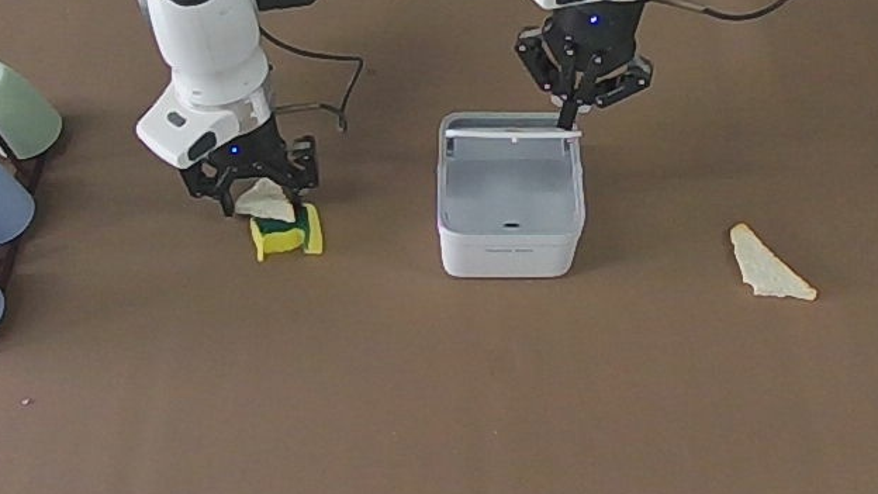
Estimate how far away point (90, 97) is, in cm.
108.8
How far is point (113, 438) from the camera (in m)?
0.847
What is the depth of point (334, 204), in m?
1.007
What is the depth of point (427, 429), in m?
0.858
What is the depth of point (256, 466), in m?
0.836
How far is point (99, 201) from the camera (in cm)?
100.0
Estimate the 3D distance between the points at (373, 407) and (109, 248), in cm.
35.5
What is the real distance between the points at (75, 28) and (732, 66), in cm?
87.8
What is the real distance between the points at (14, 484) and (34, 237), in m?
0.269
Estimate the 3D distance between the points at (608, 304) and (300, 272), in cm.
34.1
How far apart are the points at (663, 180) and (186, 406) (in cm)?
58.3
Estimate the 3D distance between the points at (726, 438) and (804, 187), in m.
0.323
